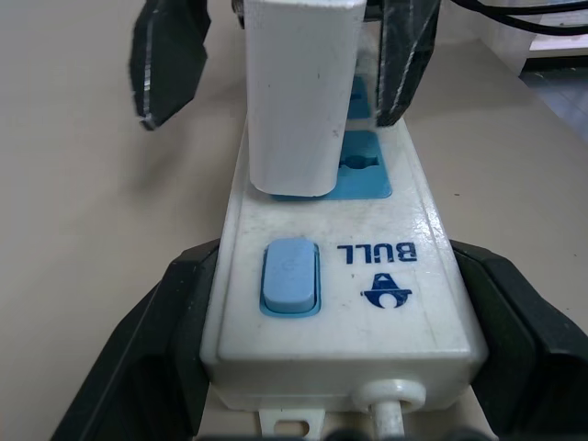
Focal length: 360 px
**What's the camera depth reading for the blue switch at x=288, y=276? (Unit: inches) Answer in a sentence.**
Its depth is about 3.1 inches.

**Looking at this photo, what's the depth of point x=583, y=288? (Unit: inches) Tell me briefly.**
Somewhere near 4.3 inches.

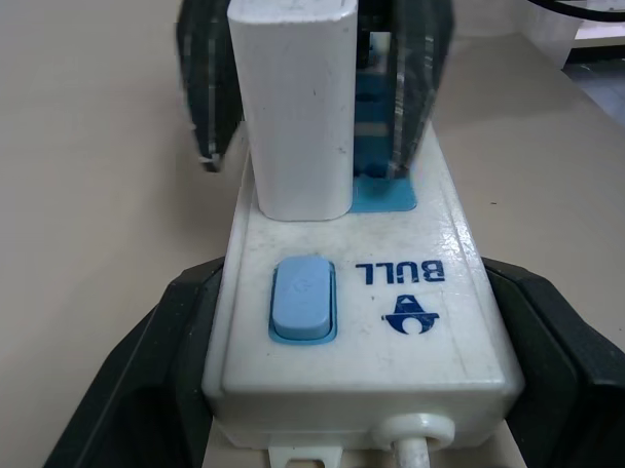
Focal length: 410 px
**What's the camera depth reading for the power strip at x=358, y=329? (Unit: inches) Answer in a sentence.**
Its depth is about 3.0 inches.

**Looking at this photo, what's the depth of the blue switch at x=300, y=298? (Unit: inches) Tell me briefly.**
Somewhere near 3.0 inches.

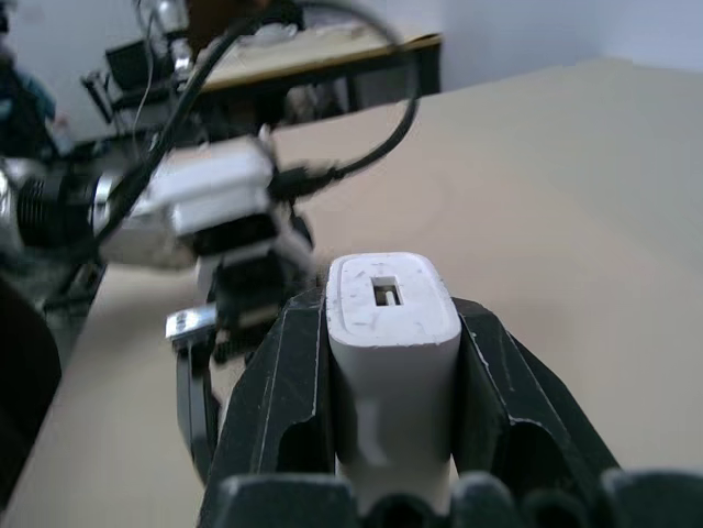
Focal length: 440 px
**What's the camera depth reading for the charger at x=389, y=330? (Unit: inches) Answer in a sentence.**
Its depth is about 2.7 inches.

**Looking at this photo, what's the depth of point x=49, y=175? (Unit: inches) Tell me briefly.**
Somewhere near 10.6 inches.

